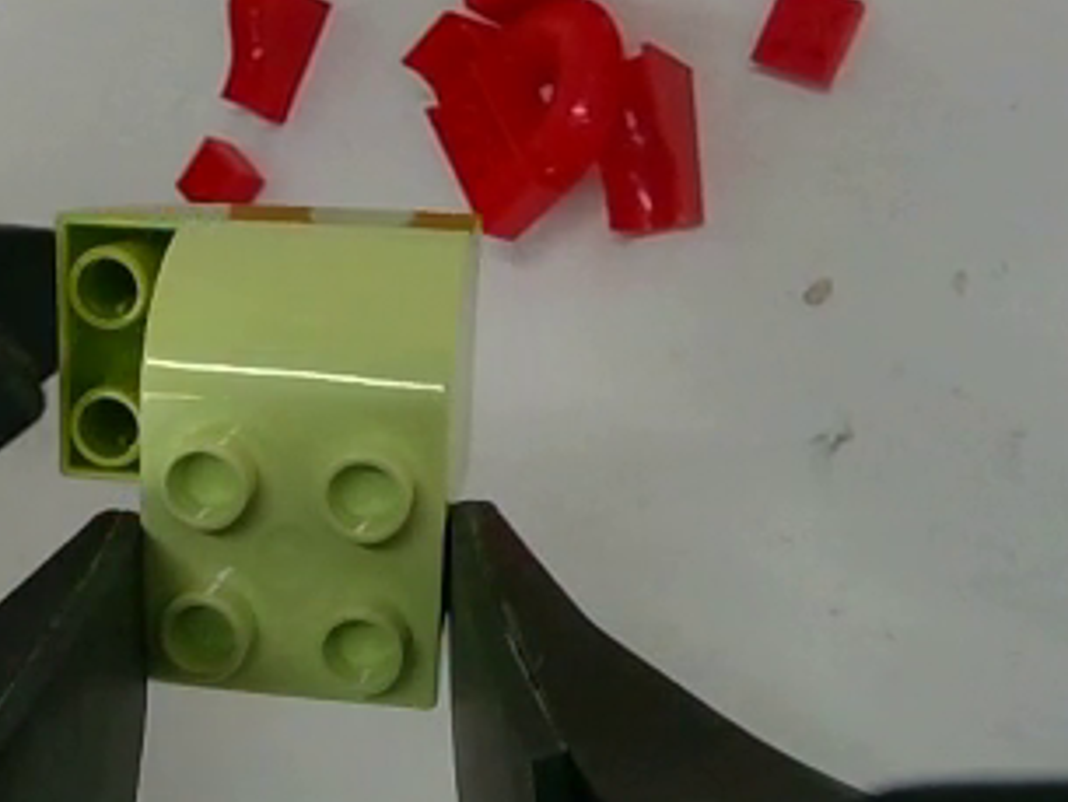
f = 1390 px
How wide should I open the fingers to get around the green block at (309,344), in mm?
Approximately 32 mm.
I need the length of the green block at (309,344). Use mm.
Approximately 49 mm.
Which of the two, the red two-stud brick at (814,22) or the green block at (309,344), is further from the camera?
The red two-stud brick.
